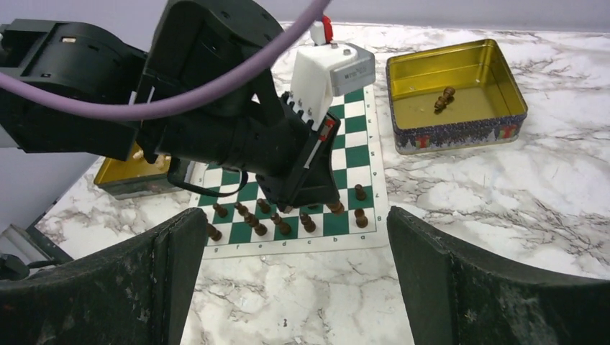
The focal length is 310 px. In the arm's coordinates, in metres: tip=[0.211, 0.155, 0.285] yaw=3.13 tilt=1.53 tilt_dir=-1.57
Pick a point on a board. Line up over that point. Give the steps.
Board: pixel (337, 235)
Where the gripper would land: (368, 330)
Error right in the picture ≈ -0.026 m
Error up in the picture ≈ 0.122 m
Picture right, in the arm's axes = (cos(yaw), sin(yaw)) = (cos(3.13), sin(3.13)) = (-1.000, 0.012)
Picture up, in the arm's axes = (-sin(yaw), cos(yaw)) = (-0.012, -1.000)
Move = error right × picture right + error up × picture up = -0.026 × (-1.000, 0.012) + 0.122 × (-0.012, -1.000) = (0.025, -0.122) m
Target = tip + move = (0.211, 0.155) + (0.025, -0.122) = (0.236, 0.033) m
Length of the move = √(0.025² + (-0.122)²) = 0.125 m
Lined up to begin with (within 0.02 m)? 0.125 ≥ 0.02, so no
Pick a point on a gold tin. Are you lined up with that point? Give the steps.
Gold tin: pixel (456, 127)
Where the gripper would land: (368, 330)
Error right in the picture ≈ 0.156 m
Error up in the picture ≈ 0.231 m
Picture right, in the arm's axes = (cos(yaw), sin(yaw)) = (cos(3.13), sin(3.13)) = (-1.000, 0.012)
Picture up, in the arm's axes = (-sin(yaw), cos(yaw)) = (-0.012, -1.000)
Move = error right × picture right + error up × picture up = 0.156 × (-1.000, 0.012) + 0.231 × (-0.012, -1.000) = (-0.159, -0.229) m
Target = tip + move = (0.211, 0.155) + (-0.159, -0.229) = (0.052, -0.074) m
Length of the move = √((-0.159)² + (-0.229)²) = 0.279 m
Lined up (within 0.02 m)? 0.279 ≥ 0.02, so no
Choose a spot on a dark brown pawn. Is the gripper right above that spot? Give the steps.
Dark brown pawn: pixel (214, 233)
Where the gripper would land: (368, 330)
Error right in the picture ≈ -0.213 m
Error up in the picture ≈ 0.145 m
Picture right, in the arm's axes = (cos(yaw), sin(yaw)) = (cos(3.13), sin(3.13)) = (-1.000, 0.012)
Picture up, in the arm's axes = (-sin(yaw), cos(yaw)) = (-0.012, -1.000)
Move = error right × picture right + error up × picture up = -0.213 × (-1.000, 0.012) + 0.145 × (-0.012, -1.000) = (0.211, -0.148) m
Target = tip + move = (0.211, 0.155) + (0.211, -0.148) = (0.422, 0.007) m
Length of the move = √(0.211² + (-0.148)²) = 0.258 m
Lined up (within 0.02 m)? 0.258 ≥ 0.02, so no
